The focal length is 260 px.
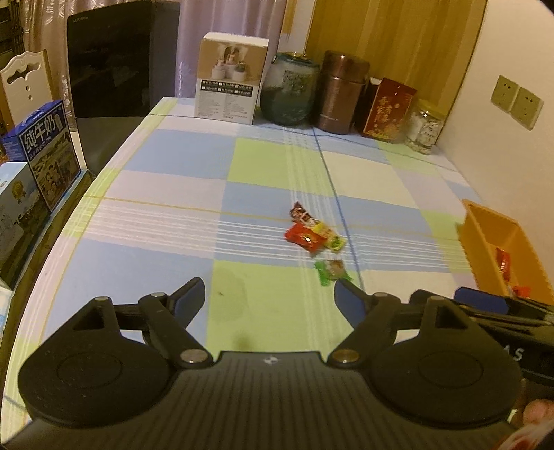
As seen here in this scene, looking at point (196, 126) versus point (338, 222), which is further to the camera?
point (196, 126)

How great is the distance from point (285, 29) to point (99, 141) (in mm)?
816

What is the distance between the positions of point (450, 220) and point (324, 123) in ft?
1.206

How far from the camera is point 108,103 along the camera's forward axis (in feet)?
2.149

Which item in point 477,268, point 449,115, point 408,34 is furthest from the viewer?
point 449,115

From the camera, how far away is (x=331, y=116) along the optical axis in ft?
1.890

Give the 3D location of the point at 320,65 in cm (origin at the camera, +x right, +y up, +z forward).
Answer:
(12.7, 38.5, 56.2)

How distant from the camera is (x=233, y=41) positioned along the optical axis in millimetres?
422

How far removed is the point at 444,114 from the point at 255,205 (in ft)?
2.021

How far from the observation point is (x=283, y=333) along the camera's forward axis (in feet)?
0.791

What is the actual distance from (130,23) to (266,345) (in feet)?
2.680

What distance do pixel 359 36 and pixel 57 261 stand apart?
0.762 metres

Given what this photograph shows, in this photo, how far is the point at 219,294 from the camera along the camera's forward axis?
0.259 meters

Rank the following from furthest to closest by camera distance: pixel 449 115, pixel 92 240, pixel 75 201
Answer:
pixel 75 201 → pixel 449 115 → pixel 92 240

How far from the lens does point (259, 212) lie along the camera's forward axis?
0.360m

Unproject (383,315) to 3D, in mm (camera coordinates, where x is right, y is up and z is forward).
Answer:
(40, -34, 81)

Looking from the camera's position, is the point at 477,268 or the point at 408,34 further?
the point at 408,34

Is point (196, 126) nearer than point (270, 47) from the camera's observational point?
Yes

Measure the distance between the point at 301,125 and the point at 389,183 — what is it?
10.19 inches

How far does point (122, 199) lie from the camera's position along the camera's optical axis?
327 millimetres

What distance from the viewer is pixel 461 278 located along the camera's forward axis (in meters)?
0.325

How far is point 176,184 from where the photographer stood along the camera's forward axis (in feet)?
1.207

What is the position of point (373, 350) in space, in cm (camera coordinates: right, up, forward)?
(2.9, -3.7, 6.3)
